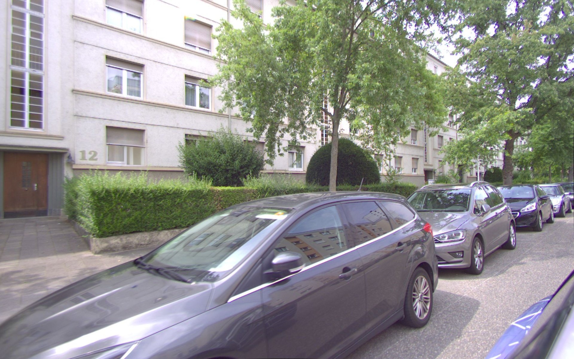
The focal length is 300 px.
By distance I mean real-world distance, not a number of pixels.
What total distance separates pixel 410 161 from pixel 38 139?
2959 cm

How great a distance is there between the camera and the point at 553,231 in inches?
342

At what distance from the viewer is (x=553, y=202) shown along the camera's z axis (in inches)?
493

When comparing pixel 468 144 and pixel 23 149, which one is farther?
pixel 468 144

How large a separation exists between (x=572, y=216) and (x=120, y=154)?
19595mm

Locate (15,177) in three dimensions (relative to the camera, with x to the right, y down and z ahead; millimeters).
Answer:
(-10362, 68, 11465)

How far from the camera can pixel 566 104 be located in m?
21.8

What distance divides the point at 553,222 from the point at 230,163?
39.2 ft

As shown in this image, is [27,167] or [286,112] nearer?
[286,112]

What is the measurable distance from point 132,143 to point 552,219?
1741cm

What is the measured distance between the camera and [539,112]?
2551 cm

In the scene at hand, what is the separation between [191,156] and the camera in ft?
37.4

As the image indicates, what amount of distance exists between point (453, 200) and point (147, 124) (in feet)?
42.6

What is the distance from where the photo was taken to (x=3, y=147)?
420 inches

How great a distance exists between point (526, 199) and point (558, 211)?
3.11 m

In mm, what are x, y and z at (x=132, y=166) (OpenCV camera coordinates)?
(-6895, -414, 13578)

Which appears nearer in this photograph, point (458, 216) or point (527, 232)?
point (458, 216)

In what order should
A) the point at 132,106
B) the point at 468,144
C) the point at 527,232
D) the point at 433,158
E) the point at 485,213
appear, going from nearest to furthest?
the point at 485,213, the point at 527,232, the point at 132,106, the point at 468,144, the point at 433,158

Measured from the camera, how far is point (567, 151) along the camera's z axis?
3896 centimetres

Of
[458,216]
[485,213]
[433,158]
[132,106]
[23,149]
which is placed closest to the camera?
[458,216]

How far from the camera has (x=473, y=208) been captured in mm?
5480

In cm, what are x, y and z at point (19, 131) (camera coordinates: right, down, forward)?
(-1003, -163, 1129)

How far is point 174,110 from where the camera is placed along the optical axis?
14963 mm
